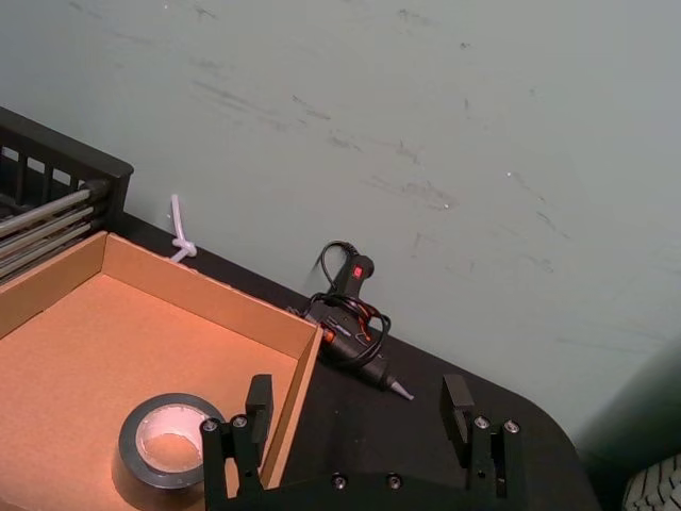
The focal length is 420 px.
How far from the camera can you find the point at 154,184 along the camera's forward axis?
0.445 meters

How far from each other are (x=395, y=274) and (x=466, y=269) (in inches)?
2.82

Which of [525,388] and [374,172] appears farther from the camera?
[525,388]

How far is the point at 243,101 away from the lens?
395 mm

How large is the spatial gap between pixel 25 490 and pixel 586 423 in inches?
20.13

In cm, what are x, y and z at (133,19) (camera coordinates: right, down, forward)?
(-19.4, -22.4, 38.4)

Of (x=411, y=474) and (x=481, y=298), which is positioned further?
(x=481, y=298)

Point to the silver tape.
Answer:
(139, 468)

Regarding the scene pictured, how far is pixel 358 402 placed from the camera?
35.3 cm

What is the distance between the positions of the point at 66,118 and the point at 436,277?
1.377 feet

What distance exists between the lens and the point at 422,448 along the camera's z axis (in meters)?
0.338

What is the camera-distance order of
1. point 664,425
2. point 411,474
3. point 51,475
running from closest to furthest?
point 51,475 → point 411,474 → point 664,425

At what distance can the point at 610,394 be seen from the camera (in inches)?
17.74

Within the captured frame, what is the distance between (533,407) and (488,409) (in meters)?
0.068

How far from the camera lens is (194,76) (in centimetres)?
39.4

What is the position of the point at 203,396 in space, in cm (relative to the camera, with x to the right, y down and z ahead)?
(-9.9, 9.5, 29.5)

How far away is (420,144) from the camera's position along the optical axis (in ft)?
1.251

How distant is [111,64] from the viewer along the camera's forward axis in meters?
0.404
